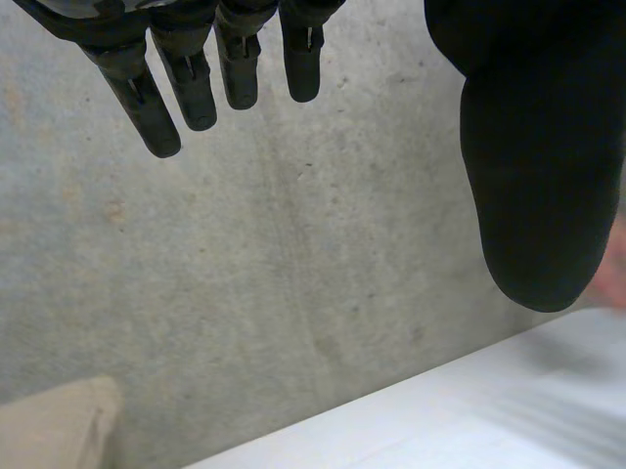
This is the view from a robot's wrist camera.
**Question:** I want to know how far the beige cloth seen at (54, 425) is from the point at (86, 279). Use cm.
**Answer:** Around 20.6 centimeters.

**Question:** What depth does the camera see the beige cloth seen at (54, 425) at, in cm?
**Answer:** Around 53.5 centimeters.

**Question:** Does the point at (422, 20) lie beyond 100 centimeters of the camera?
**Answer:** No.

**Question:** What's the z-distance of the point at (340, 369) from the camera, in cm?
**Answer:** Around 67.5 centimeters.

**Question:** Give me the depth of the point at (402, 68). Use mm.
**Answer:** Around 768 millimeters.

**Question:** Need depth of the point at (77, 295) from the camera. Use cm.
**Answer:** Around 55.8 centimeters.

